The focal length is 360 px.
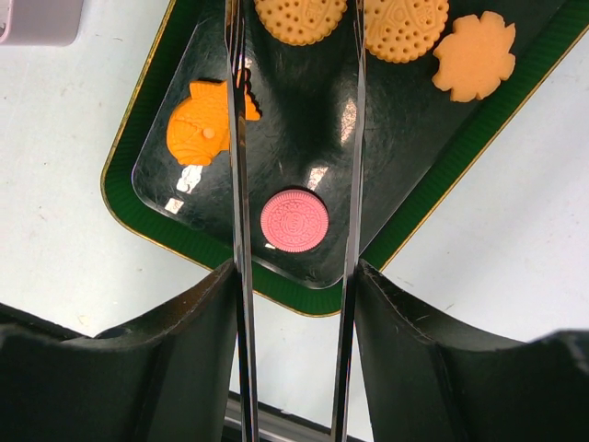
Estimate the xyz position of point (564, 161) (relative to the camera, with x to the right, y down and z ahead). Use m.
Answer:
(0.172, -0.040, 0.230)

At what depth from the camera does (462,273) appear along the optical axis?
0.880 ft

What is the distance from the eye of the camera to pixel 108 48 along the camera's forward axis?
0.663 ft

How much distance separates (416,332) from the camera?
0.241 ft

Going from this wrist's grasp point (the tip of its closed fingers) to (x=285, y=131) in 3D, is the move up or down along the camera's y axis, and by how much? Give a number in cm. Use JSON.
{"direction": "up", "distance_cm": 7.3}

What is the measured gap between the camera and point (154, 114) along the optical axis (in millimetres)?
215

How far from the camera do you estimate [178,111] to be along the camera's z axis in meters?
0.198

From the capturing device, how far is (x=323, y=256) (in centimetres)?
25.8

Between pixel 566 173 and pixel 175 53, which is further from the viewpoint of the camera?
pixel 566 173

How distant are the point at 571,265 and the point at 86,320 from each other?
14.94 inches

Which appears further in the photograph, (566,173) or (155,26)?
(566,173)

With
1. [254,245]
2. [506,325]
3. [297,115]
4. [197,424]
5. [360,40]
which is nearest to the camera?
[197,424]

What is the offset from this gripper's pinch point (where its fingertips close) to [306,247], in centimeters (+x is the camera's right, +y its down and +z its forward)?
(0.6, -0.1, 9.6)

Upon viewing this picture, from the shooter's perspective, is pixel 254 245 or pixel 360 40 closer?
pixel 360 40

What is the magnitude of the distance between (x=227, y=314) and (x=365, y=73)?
0.154 meters

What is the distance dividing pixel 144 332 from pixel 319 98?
0.565 feet

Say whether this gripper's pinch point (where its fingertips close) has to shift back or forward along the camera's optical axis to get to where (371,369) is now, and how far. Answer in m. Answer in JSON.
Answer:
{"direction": "back", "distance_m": 0.044}

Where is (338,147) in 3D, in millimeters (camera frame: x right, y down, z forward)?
(24, -47, 223)

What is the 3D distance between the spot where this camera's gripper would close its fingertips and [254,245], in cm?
10.9

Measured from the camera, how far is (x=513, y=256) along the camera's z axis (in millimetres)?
261

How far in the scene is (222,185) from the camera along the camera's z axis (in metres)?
0.235

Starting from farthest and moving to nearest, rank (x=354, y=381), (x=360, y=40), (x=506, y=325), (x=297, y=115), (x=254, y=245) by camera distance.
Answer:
1. (x=354, y=381)
2. (x=506, y=325)
3. (x=254, y=245)
4. (x=297, y=115)
5. (x=360, y=40)

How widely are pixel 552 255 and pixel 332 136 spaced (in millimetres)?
187

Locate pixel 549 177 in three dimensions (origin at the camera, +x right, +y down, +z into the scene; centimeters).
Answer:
(16.5, -3.0, 23.4)

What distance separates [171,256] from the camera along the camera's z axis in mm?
262

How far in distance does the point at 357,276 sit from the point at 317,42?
0.138 metres

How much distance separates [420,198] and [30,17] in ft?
0.736
